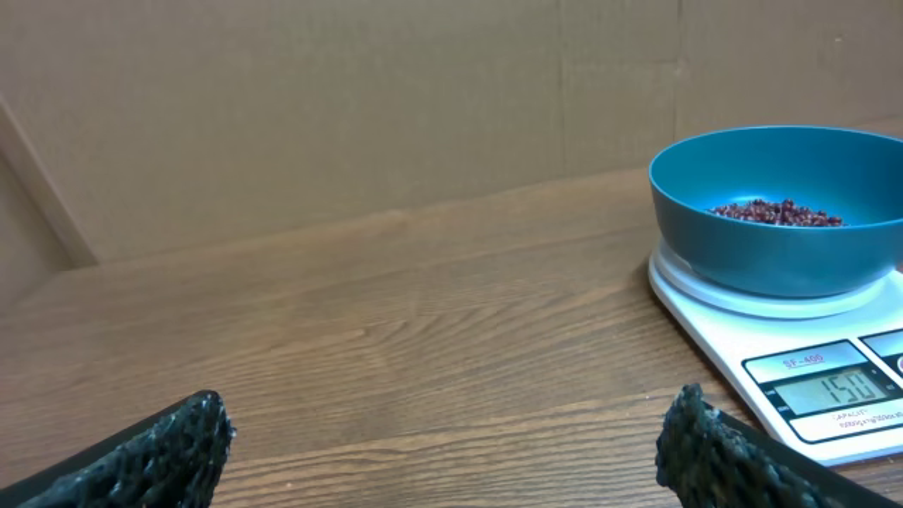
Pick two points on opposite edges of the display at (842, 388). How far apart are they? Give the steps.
Actual size ≈ 5.2 cm
Endpoints: (783, 400), (874, 382)
Size in pixels = √((874 − 783)² + (400 − 382)²) = 93 px
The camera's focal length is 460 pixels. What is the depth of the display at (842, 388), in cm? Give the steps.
Distance from the camera = focal length × actual size ÷ size in pixels = 460 × 5.2 ÷ 93 = 25.7 cm
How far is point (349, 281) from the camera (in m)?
0.47
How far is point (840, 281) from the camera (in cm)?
26.8
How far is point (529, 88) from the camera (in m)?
0.56
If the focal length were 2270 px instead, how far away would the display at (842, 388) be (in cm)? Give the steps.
Distance from the camera = focal length × actual size ÷ size in pixels = 2270 × 5.2 ÷ 93 = 126.9 cm
